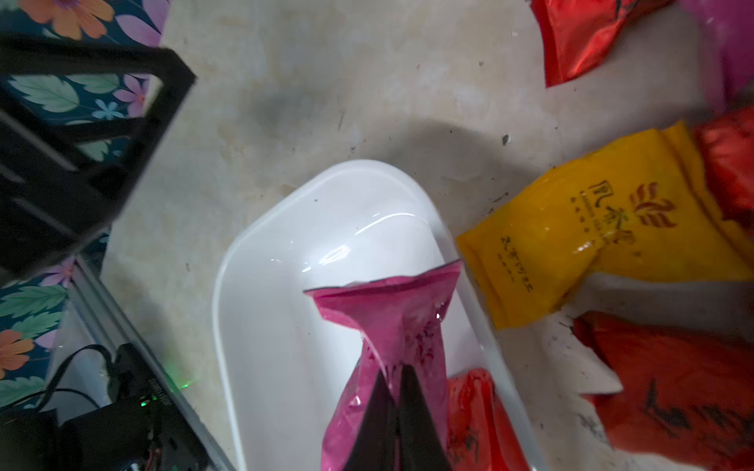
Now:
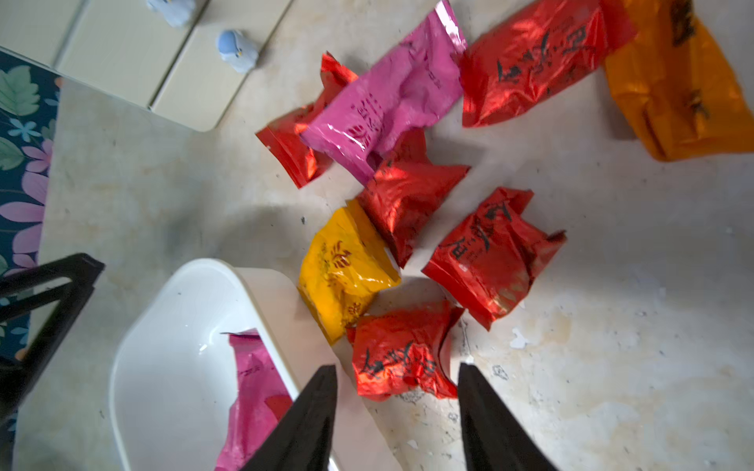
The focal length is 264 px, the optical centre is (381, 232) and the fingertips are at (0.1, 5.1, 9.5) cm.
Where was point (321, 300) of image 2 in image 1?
[554, 264]
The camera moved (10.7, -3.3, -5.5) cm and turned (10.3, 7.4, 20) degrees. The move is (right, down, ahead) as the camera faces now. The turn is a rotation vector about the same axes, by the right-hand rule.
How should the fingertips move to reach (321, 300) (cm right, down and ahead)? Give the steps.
Same point in image 1: (554, 264)
Lens distortion: small
Corrected for the turn = (554, 264) rotated by (-10.3, -7.4, -20) degrees = (520, 255)
Parallax in x = 520 - 321 = 199 px
Pixels from centre = 520 - 381 = 139 px
Depth = (focal length * move right - pixels from centre * move ahead) / parallax = (264 * 10.7 - 139 * (-5.5)) / 199 = (2824.8 - (-764.5)) / 199 = 3589.3 / 199 = 18.0 cm
Right of the camera: about -4.1 cm
Down from the camera: about 4.3 cm
Offset = (right, down, depth) - fingertips = (-4.1, 4.3, 18.0) - (0.1, 5.1, 9.5) = (-4.2, -0.8, 8.5) cm
Between the fingers? no
